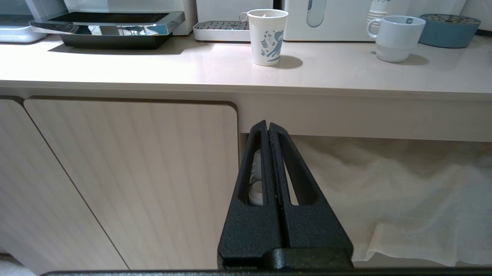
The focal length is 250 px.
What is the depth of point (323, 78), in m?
0.442
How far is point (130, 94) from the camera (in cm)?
44.5
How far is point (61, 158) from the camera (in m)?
0.552
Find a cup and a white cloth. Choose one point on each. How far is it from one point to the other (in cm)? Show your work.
Cup: at (397, 37), depth: about 46.9 cm
White cloth: at (405, 187), depth: about 68.3 cm
Offset across the image: about 35.7 cm
Depth offset = 68.3 - 46.9 = 21.4 cm
Straight-line distance = sqrt(offset across the image^2 + depth offset^2) = sqrt(35.7^2 + 21.4^2) = 41.6 cm
